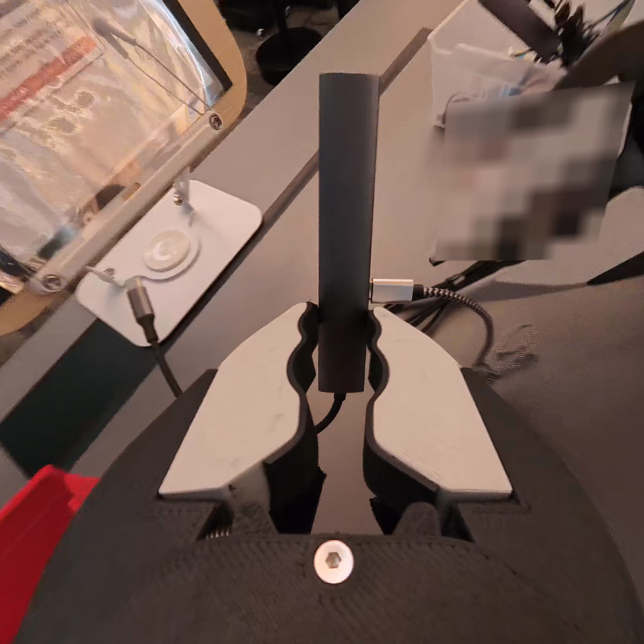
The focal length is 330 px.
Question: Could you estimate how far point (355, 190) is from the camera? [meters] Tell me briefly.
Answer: Point (355, 190) is at a depth of 0.121 m.

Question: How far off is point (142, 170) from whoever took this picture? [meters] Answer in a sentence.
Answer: Seen from the camera, point (142, 170) lies at a depth of 0.293 m.

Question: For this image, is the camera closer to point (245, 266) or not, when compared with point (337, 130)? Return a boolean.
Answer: False

